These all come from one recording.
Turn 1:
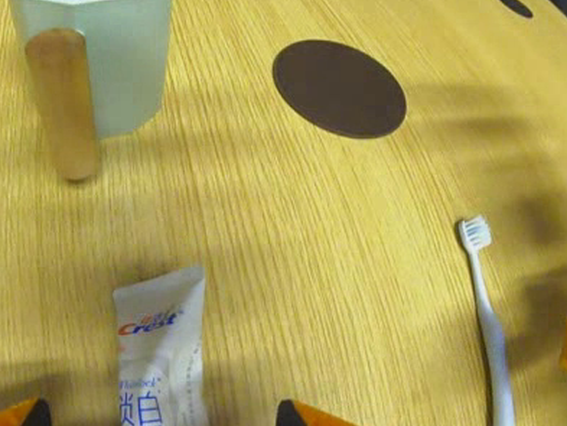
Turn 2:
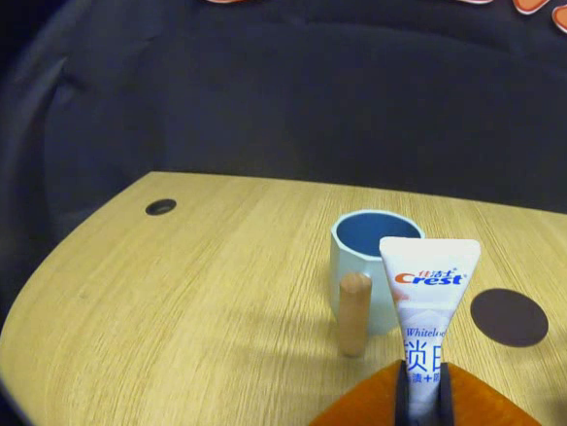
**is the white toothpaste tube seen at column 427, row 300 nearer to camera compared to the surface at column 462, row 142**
Yes.

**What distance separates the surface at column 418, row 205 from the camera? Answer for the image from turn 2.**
50.6 centimeters from the camera.

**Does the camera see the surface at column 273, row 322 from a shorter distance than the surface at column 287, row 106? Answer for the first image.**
Yes.

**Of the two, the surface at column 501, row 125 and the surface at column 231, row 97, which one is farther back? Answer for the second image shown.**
The surface at column 231, row 97 is farther.

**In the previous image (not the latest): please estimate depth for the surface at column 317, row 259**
22.8 centimeters.

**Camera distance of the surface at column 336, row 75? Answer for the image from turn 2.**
I'd say 45.1 centimeters.

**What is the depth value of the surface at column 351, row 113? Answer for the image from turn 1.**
28.4 centimeters or so.

